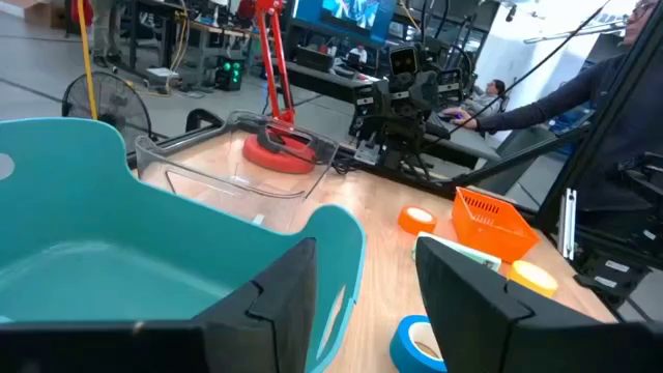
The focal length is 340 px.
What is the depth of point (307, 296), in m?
0.086
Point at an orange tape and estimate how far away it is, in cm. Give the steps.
Pixel: (418, 221)
Endpoints: (400, 213), (433, 229)
Size in the image = √((433 - 400)² + (229 - 213)²) = 37 px
Real size ≈ 5.8 cm
Distance = focal length · real size / size in the image = 340 · 5.8 / 37 = 53.3 cm
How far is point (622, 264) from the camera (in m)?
0.707
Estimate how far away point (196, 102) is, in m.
3.985
